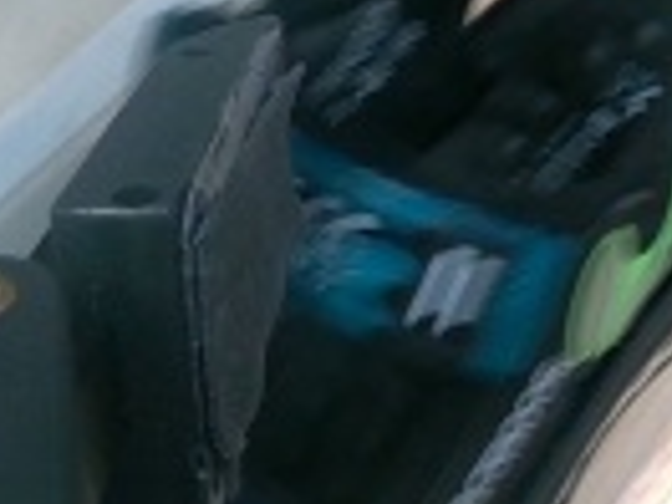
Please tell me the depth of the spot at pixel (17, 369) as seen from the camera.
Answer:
73mm
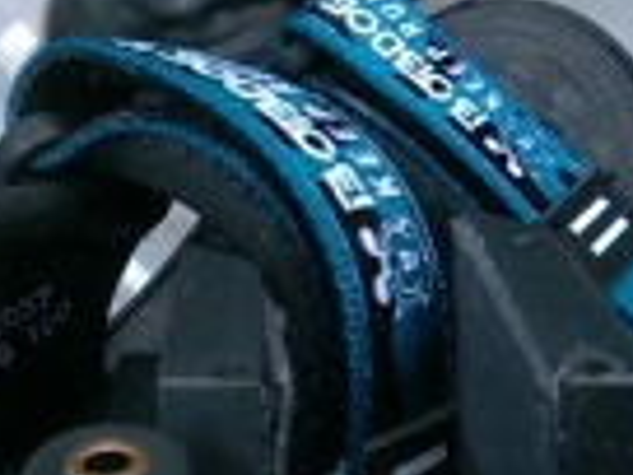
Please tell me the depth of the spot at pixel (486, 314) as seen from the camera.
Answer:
86mm
